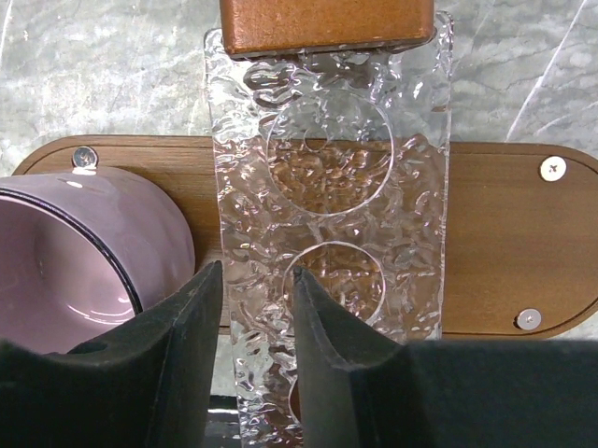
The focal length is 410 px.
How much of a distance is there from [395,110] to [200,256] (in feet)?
0.393

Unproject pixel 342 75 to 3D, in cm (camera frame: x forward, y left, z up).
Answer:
(12.2, -1.3, 4.5)

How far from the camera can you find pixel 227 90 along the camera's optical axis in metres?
0.123

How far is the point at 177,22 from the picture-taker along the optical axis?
0.643ft

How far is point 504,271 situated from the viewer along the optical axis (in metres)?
0.206

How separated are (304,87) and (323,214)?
4.0cm

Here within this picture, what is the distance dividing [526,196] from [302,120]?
12.8 centimetres

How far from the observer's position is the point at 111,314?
19.5 cm

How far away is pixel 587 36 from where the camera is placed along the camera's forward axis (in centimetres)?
20.5

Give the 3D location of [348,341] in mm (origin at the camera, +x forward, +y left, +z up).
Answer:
(79, -9, -23)

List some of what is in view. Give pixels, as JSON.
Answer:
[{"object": "clear holder", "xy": [335, 140]}]

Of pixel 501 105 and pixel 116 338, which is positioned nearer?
pixel 116 338

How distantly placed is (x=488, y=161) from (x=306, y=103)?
0.108m

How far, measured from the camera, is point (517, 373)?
3.3 cm

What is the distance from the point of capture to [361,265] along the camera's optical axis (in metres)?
0.139

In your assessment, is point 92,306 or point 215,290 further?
point 92,306

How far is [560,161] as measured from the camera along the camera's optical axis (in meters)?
0.191

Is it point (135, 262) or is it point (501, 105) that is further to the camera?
point (501, 105)
